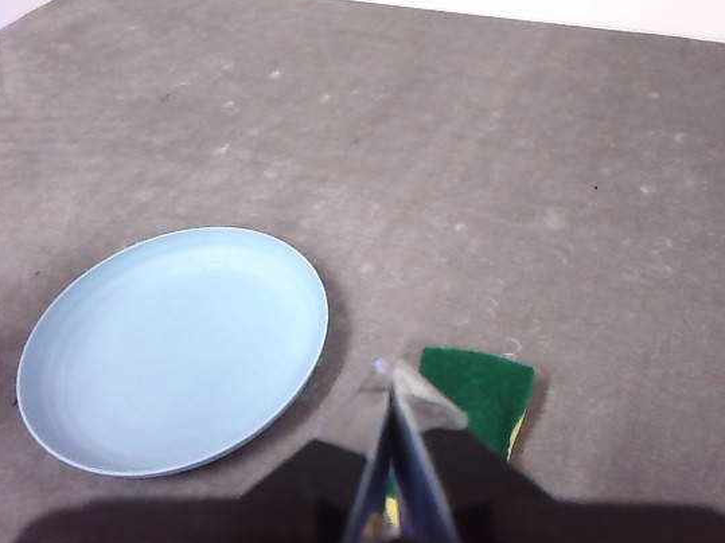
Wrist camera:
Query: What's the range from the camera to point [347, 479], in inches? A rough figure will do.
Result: 3 in
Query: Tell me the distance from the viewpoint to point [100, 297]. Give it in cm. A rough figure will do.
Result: 46 cm
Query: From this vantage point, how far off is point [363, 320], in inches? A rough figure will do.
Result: 17 in
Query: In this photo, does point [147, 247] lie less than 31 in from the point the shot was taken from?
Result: yes
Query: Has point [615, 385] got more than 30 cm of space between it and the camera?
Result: yes
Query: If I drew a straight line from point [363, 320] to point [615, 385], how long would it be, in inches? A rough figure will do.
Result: 7 in
